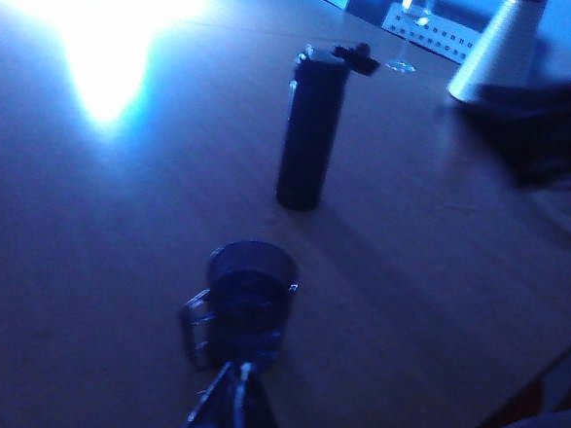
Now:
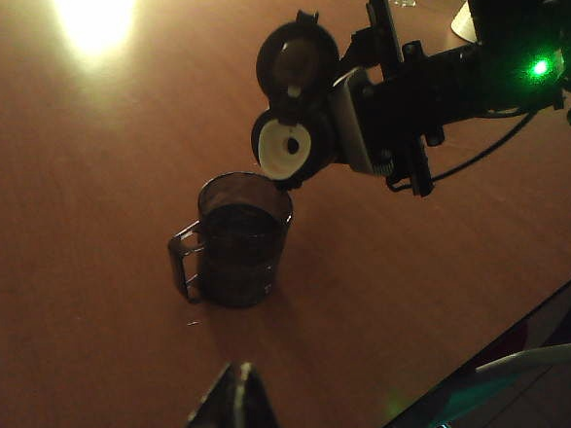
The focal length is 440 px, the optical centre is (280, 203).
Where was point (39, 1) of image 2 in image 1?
[60, 76]
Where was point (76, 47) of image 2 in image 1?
[93, 118]
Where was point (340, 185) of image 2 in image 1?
[346, 247]
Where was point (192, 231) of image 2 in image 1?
[202, 300]
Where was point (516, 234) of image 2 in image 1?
[521, 295]
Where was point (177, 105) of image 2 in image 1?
[188, 172]
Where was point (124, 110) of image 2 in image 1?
[137, 178]
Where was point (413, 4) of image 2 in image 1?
[412, 69]
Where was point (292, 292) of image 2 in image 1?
[300, 358]
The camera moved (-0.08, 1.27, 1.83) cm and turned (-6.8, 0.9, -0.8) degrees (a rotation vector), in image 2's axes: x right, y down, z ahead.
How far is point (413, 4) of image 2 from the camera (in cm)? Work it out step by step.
In image 1: (412, 69)
Lens distortion: small
Corrected for the turn = (412, 69) rotated by (6.8, -0.9, 0.8) degrees = (412, 12)
Parallax in y = 12 - 4 = 8 px, too small to triangulate
Depth by eye ≈ 110.5 cm
